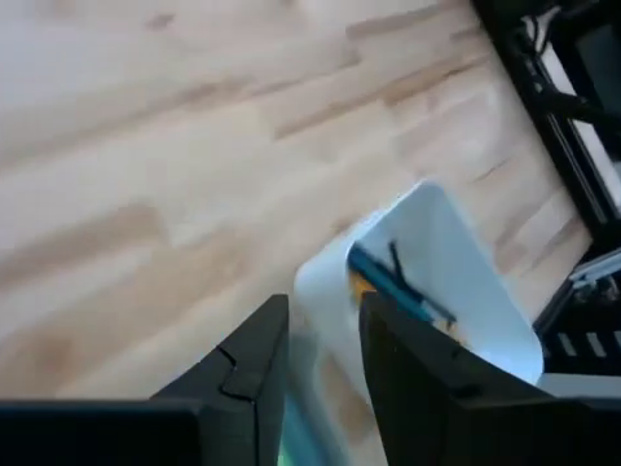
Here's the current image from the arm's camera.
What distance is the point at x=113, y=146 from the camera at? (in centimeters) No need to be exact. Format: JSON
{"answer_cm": 28}
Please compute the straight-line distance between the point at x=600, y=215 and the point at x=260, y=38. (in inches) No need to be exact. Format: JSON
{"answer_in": 22}
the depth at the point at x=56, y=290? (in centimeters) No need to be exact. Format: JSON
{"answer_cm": 24}
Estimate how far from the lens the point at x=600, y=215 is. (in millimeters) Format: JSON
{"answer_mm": 629}
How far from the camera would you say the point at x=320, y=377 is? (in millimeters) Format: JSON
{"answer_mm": 319}
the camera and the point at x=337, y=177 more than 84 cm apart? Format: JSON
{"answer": false}
